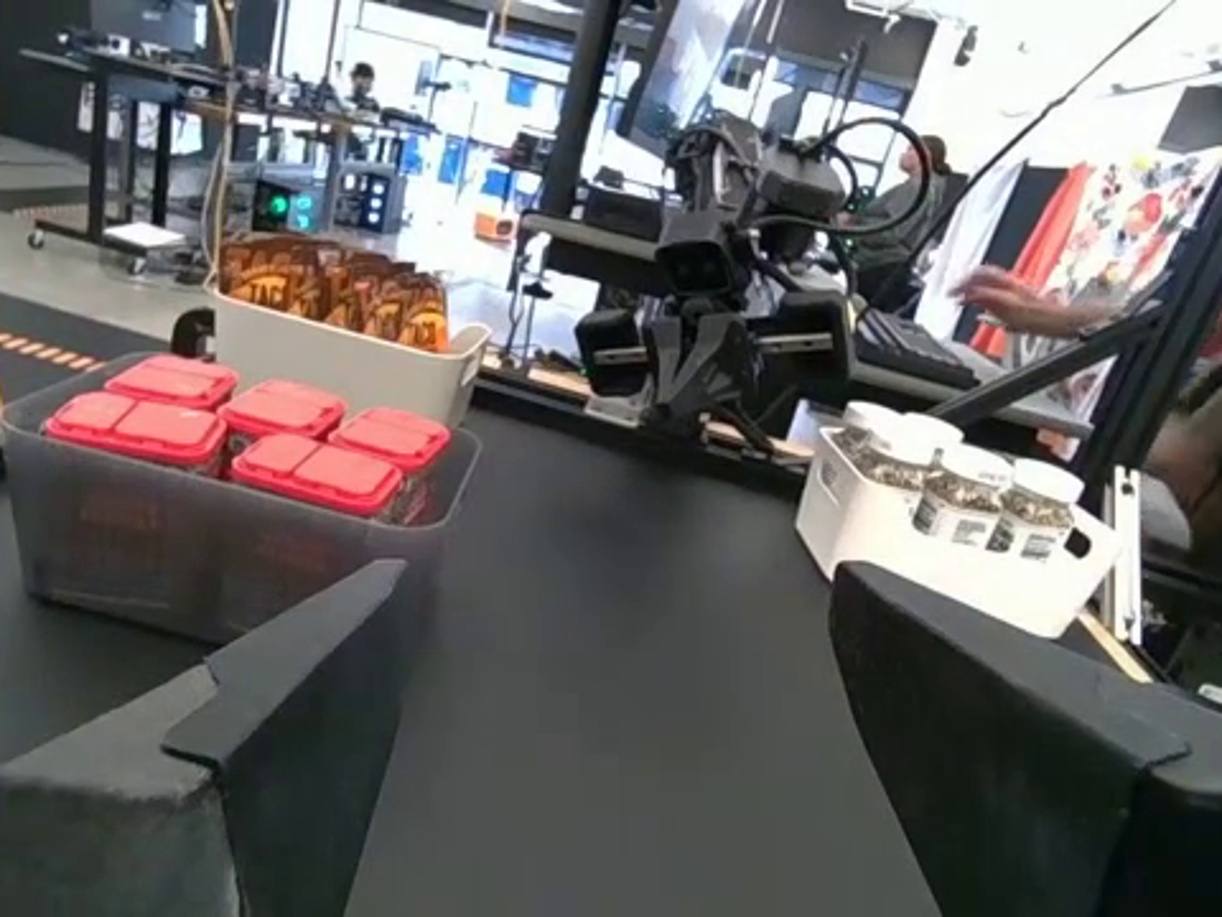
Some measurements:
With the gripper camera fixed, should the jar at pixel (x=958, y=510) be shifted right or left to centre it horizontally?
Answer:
left
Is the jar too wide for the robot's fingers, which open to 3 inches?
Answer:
no
